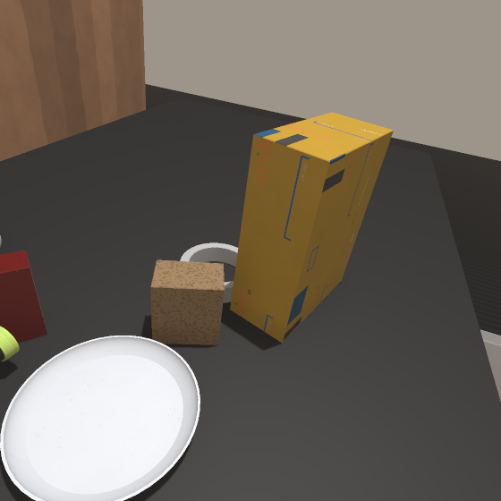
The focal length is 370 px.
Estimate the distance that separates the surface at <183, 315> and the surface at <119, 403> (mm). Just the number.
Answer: 96
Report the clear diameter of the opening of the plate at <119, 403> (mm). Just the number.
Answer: 151
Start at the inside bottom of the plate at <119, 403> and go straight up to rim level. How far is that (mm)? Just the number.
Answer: 13
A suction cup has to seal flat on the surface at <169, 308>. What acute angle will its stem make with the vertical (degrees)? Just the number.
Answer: 90
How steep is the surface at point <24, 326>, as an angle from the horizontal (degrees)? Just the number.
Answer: 90
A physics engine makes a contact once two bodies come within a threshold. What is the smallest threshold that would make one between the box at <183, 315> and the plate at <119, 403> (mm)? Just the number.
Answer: 8
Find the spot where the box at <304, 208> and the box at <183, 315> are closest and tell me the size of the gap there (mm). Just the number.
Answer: 20
